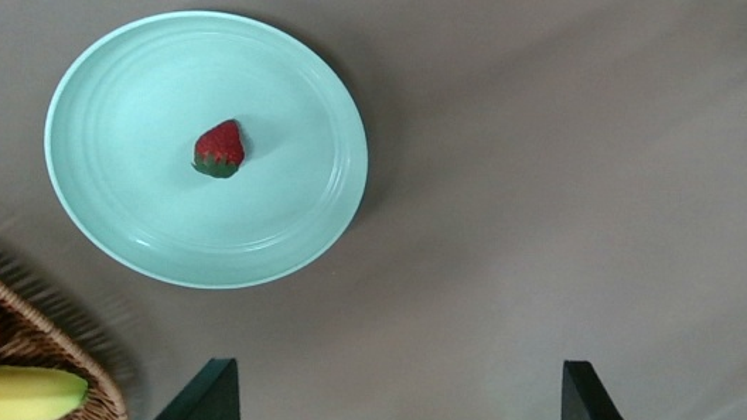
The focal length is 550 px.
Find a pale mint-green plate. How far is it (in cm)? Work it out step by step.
Location: (167, 77)
Edge pixels: (45, 149), (367, 149)
Apparent span = 367 - 45 = 322 px
True span ≈ 19.8 cm
Depth = focal length × true span / apparent span = 550 × 19.8 / 322 = 33.8 cm
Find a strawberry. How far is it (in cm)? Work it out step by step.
Location: (217, 150)
Edge pixels: (218, 125), (218, 177)
Apparent span = 177 - 125 = 52 px
True span ≈ 3.5 cm
Depth = focal length × true span / apparent span = 550 × 3.5 / 52 = 37.0 cm
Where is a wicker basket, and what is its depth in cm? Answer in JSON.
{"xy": [29, 341], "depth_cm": 39.7}
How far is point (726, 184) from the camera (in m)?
0.497
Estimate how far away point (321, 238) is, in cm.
40.5
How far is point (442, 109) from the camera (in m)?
0.407
